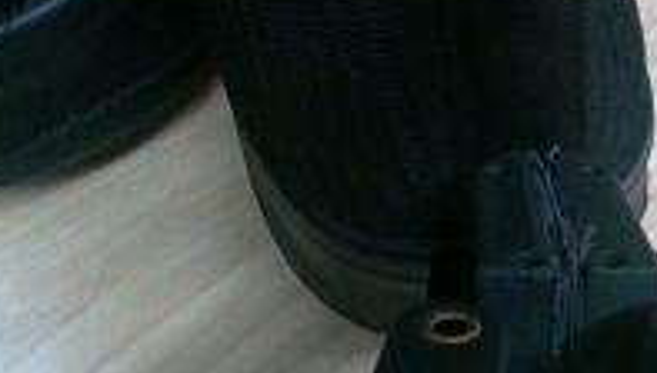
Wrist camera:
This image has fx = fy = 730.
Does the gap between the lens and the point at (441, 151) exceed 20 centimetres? no
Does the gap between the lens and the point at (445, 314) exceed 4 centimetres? yes
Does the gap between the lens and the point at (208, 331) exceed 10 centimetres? yes
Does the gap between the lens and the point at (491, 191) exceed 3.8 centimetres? yes
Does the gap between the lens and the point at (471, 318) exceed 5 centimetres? yes
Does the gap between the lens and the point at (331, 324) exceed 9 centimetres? yes
